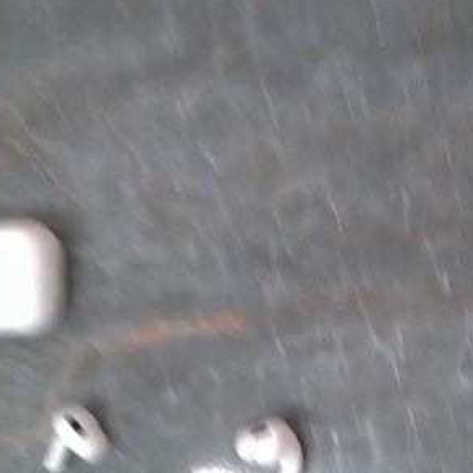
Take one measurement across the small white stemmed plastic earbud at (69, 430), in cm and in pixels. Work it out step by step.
Actual span: about 1.9 cm
Opposite edges: (63, 406), (76, 454)
Span in pixels = sqrt((76 - 63)^2 + (454 - 406)^2) = 50 px
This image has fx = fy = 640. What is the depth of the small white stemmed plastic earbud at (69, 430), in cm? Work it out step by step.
Depth = focal length * actual span / span in pixels = 640 * 1.9 / 50 = 24.3 cm
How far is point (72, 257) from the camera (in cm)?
26.1
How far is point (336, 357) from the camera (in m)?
0.218
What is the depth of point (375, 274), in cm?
21.2
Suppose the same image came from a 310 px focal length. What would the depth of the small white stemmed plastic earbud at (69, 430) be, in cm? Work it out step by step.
Depth = focal length * actual span / span in pixels = 310 * 1.9 / 50 = 11.8 cm
